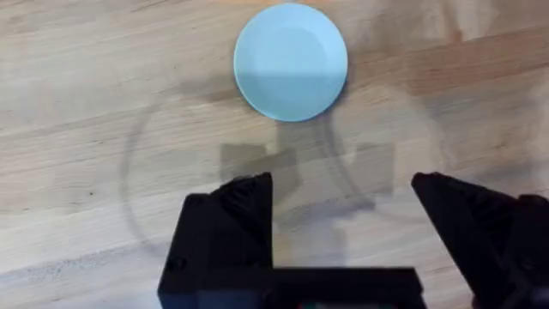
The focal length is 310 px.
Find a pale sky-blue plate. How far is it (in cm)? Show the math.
Pixel: (290, 50)
Endpoints: (234, 62), (346, 62)
Size in the image = 346 - 234 = 112 px
Actual size ≈ 11.3 cm
Distance from the camera = focal length × actual size / size in the image = 310 × 11.3 / 112 = 31.3 cm
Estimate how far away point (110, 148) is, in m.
0.321
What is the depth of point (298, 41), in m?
0.314
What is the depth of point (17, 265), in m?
0.330
